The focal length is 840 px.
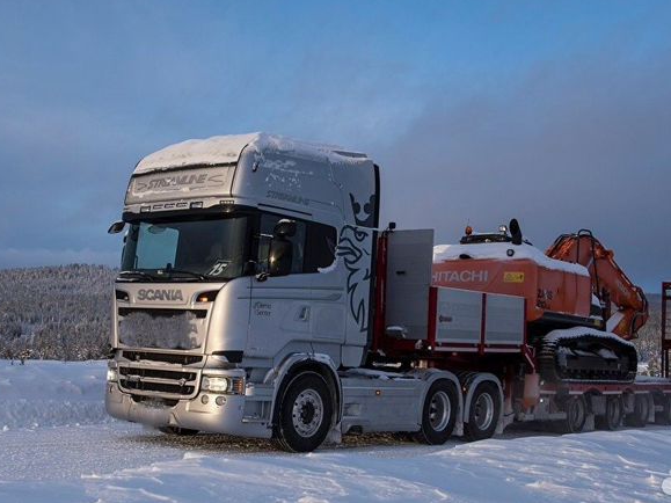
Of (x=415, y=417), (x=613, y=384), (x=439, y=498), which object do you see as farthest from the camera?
(x=613, y=384)

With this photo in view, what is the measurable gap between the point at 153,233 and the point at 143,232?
7.8 inches

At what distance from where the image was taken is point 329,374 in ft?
36.0

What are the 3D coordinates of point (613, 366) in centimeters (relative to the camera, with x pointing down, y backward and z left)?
(236, -1702, -569)

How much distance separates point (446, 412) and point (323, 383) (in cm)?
285

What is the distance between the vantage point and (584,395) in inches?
635

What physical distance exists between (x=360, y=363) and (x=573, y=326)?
6.05m

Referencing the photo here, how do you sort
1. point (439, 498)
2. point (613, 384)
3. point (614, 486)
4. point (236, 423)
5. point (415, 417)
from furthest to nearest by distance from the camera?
point (613, 384), point (415, 417), point (236, 423), point (614, 486), point (439, 498)

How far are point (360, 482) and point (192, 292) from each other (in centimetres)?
421

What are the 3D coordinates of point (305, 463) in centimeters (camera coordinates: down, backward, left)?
(188, -750, 27)

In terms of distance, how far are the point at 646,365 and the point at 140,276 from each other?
228 ft

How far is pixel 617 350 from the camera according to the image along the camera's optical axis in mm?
17297

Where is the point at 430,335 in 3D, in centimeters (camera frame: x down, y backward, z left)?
(125, -1244, -141)

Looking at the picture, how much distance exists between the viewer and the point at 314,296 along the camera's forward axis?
10.9 meters

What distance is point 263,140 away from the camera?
35.2 feet

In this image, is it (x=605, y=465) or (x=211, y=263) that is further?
(x=211, y=263)

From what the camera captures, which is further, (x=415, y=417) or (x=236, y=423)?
(x=415, y=417)

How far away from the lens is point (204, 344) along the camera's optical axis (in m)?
9.93

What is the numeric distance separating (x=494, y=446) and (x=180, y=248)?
450 cm

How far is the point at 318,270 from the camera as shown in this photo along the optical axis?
1097cm

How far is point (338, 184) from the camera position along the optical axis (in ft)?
37.8

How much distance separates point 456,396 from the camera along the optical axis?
514 inches

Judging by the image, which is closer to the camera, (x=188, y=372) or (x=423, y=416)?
(x=188, y=372)
